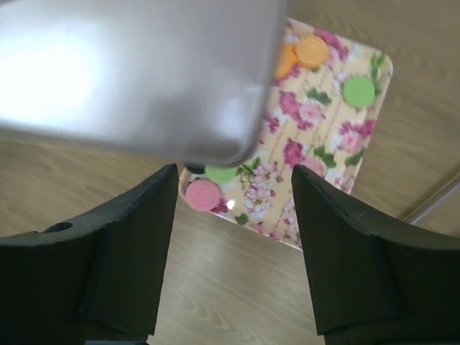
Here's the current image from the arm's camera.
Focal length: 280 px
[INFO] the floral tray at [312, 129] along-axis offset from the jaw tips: 233 mm.
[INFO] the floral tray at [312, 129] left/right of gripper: Right.
